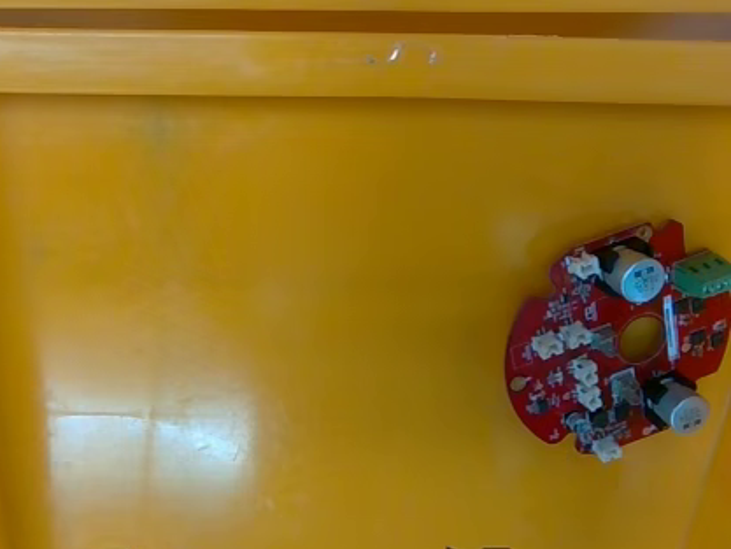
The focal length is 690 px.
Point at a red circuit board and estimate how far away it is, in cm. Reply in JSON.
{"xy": [546, 399], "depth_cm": 25.7}
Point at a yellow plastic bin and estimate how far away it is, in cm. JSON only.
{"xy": [227, 153], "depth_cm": 23.6}
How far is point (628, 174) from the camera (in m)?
0.239
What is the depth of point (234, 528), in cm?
29.9
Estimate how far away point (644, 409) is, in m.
0.264
